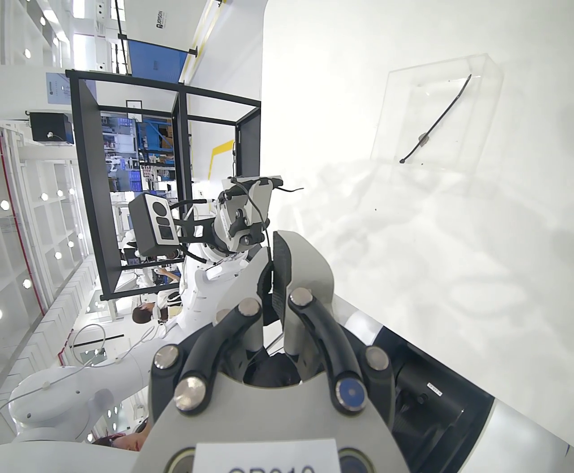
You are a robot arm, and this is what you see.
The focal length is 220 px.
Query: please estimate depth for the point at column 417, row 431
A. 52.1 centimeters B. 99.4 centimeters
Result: A. 52.1 centimeters
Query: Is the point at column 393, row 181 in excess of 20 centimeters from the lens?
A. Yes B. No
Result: A. Yes
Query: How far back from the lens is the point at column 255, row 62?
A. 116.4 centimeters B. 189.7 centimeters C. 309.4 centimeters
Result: B. 189.7 centimeters
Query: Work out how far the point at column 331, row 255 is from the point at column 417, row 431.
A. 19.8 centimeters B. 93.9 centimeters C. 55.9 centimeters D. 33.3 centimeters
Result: C. 55.9 centimeters
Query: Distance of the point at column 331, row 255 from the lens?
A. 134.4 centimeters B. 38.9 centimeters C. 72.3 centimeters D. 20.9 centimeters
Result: B. 38.9 centimeters
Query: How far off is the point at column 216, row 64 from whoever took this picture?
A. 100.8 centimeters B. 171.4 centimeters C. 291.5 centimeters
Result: C. 291.5 centimeters
